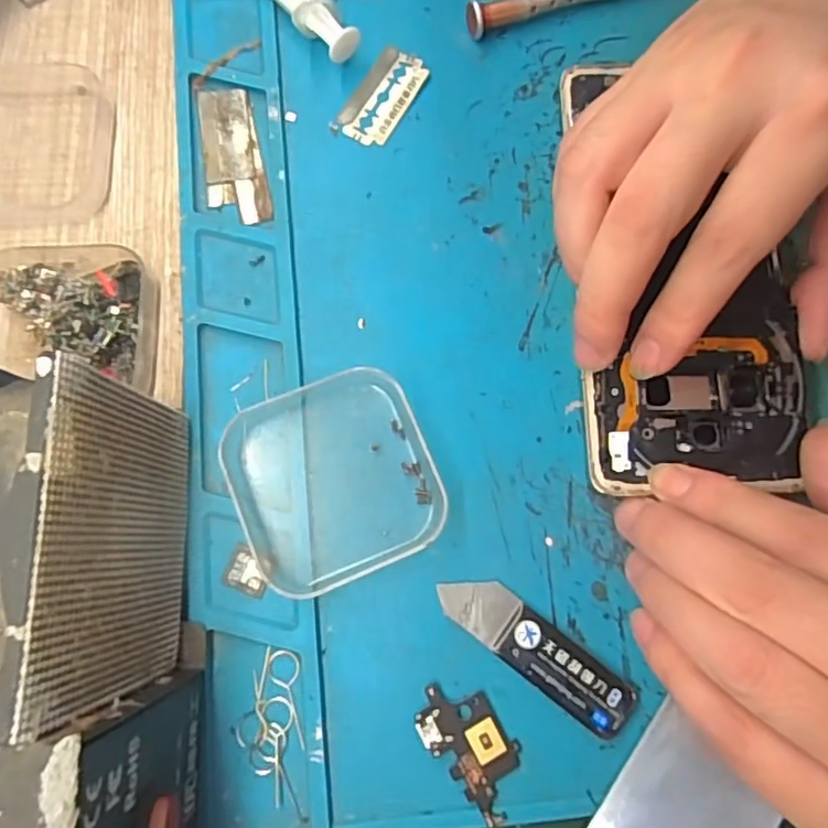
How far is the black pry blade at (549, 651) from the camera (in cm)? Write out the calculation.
Edges: (437, 584), (621, 729)
Real size ≈ 7.5 cm
Size in the image = √((621 - 437)² + (729 - 584)²) = 234 px
Focal length ≈ 650 px
Depth = focal length × real size / size in the image = 650 × 7.5 / 234 = 20.8 cm
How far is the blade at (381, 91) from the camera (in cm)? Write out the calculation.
Edges: (412, 55), (354, 142)
Real size ≈ 4.1 cm
Size in the image = √((412 - 354)² + (142 - 55)²) = 105 px
Depth = focal length × real size / size in the image = 650 × 4.1 / 105 = 25.4 cm
